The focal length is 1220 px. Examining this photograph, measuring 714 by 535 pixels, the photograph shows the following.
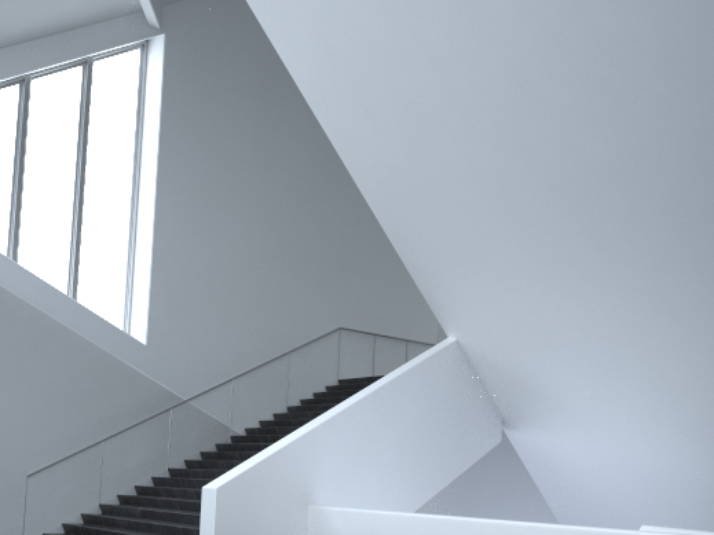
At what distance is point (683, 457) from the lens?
1632 centimetres

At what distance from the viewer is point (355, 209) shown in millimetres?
26518

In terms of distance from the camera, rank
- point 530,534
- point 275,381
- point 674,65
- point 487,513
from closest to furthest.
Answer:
1. point 674,65
2. point 530,534
3. point 275,381
4. point 487,513

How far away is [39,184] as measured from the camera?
2111 centimetres

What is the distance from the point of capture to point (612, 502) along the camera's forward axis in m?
19.5

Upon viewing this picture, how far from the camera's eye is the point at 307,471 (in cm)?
1550

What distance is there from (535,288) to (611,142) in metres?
3.91

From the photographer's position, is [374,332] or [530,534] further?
[374,332]

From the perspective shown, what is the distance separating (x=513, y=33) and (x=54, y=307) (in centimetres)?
1117

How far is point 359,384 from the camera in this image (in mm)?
24217

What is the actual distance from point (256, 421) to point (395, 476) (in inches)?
271

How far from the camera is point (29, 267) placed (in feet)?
68.2

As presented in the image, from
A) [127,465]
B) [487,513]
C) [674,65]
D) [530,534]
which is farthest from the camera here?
[487,513]

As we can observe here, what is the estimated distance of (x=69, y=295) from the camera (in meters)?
21.3

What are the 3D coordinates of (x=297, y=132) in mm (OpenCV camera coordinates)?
(-1231, -2778, 25350)

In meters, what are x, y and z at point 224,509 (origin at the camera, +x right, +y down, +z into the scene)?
(-1.54, 2.83, 14.07)

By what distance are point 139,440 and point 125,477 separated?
0.72 metres

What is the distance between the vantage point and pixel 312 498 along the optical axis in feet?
51.1

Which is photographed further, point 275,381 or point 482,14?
point 275,381

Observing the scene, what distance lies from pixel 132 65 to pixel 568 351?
35.5ft

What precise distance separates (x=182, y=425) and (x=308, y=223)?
540 cm

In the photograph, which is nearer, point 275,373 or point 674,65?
point 674,65

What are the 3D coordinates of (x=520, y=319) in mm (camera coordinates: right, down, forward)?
(2214, 717, 16745)
